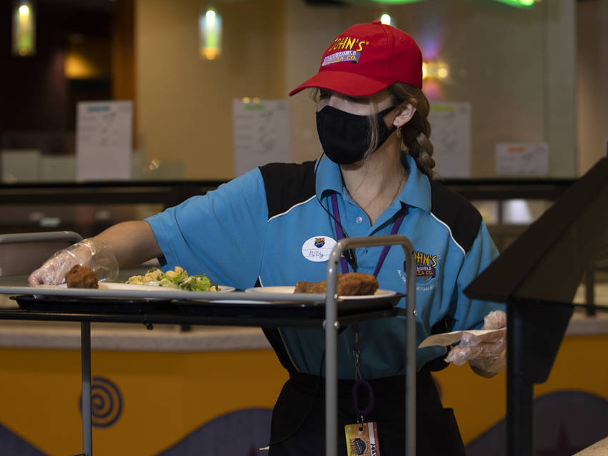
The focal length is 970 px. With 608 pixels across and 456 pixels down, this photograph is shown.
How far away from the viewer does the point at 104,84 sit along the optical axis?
8.56 m

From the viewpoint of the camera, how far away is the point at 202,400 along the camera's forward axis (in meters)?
3.49

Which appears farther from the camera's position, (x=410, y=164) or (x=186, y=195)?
(x=186, y=195)

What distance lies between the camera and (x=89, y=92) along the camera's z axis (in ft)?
28.1

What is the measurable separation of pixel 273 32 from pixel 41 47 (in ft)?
8.97

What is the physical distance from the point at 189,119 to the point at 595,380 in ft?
12.5

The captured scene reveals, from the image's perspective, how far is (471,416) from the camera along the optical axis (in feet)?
12.3

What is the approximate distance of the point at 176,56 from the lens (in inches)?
271

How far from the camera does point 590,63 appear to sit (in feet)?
29.1

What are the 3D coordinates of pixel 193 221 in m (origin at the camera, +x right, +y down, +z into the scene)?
(-0.21, -0.01, 1.82)

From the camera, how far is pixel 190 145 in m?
6.79

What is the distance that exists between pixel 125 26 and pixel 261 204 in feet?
20.0

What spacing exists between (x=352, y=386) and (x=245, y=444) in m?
1.92

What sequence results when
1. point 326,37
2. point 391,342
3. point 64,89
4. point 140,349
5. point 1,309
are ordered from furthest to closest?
point 64,89
point 326,37
point 140,349
point 391,342
point 1,309

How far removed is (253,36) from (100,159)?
2.77m

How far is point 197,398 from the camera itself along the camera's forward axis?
137 inches

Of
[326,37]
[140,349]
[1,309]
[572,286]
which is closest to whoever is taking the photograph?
[572,286]

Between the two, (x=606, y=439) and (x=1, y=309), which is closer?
(x=1, y=309)

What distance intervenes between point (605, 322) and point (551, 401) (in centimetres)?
38

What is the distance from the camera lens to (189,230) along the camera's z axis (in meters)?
1.82

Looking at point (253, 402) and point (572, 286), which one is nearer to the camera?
point (572, 286)

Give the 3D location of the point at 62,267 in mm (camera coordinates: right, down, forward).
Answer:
(-370, 60, 1484)

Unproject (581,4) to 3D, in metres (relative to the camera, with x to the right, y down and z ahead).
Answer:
(2.55, -2.05, 8.86)
